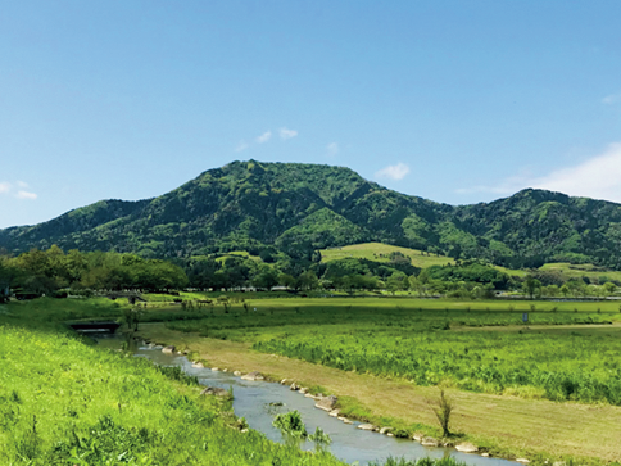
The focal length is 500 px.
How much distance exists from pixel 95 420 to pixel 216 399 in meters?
11.8

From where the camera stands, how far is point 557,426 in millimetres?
28076

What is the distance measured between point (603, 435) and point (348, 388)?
63.5 feet

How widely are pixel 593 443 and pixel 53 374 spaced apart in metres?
32.2

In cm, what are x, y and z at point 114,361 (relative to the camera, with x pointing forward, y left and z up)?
(4391, 1566, -1043)

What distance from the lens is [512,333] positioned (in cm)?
7524

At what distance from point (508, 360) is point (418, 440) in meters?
24.7

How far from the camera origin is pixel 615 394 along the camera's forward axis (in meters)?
33.2

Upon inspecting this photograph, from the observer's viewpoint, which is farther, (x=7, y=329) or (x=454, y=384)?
(x=7, y=329)

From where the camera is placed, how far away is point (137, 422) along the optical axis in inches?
953

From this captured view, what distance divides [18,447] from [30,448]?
452 mm

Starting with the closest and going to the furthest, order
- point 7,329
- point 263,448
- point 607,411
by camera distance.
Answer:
point 263,448, point 607,411, point 7,329

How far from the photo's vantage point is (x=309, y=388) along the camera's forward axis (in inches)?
1600

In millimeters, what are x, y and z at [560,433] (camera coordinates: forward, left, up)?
(26881, -13875, -11107)

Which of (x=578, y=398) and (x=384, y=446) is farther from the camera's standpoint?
(x=578, y=398)

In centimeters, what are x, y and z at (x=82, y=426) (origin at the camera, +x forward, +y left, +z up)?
(2217, 908, -785)

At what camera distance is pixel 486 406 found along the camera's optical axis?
33.1 meters

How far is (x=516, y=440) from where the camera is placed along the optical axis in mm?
25974

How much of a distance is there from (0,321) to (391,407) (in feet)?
186

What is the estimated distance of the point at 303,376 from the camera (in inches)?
1814

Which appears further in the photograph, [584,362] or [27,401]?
[584,362]

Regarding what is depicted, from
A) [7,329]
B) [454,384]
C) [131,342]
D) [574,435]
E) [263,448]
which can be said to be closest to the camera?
[263,448]

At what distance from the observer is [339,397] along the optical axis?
123ft
